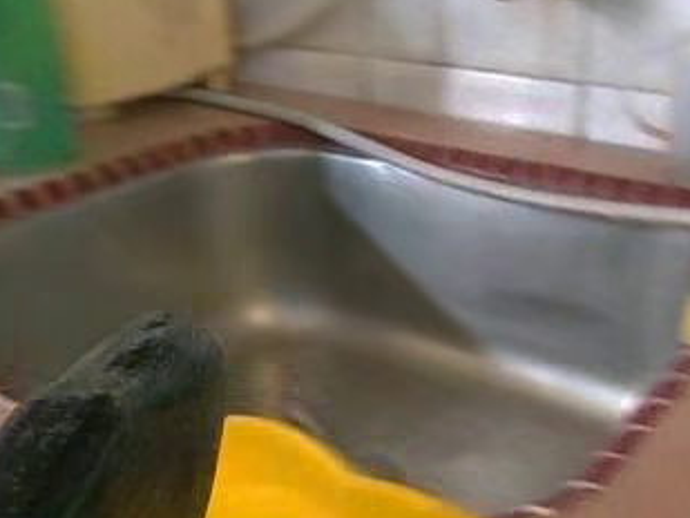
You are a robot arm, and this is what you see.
Please report the distance between the lens and the surface at column 327, row 126. Give it in millimetres.
About 642 mm.
Could you estimate how far the surface at column 65, row 514 is from the camera? Give it in millimetres.
About 66 mm.
Quick one: depth of the surface at column 342, row 83? Give it in millimetres.
About 721 mm.
How distant is the surface at column 476, row 369 from the surface at column 342, row 83? Give it in millimetres.
About 261 mm.
Where along the depth axis is the surface at column 476, row 369, counting from the camera? Give it in millimetres.
About 594 mm.
Let me know the depth of the surface at column 545, row 27. Give it in millimetres.
About 592 mm.
Looking at this photo, what's the depth of the surface at column 166, row 411? Give it in millimetres.
About 82 mm.
